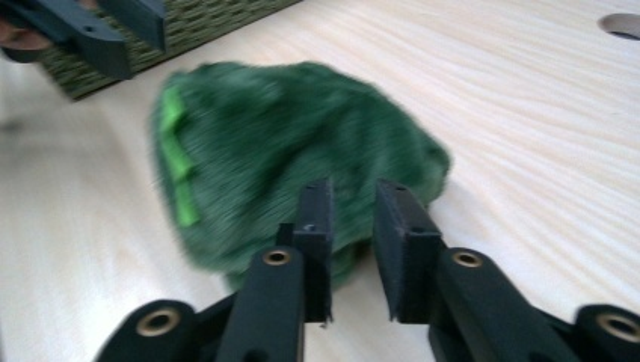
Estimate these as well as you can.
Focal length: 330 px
How far does the camera sit from the spot at (313, 312)?
(A) 4cm (B) 2cm (C) 7cm (D) 1cm

C

The spot at (366, 216) is how far from the camera?
(A) 7cm (B) 11cm

B

How far would I have to move to get from the spot at (313, 312) to the spot at (58, 322) in a straight line?
(A) 19cm (B) 11cm

A

Report the depth value at the spot at (498, 83).
(A) 14cm (B) 27cm

B

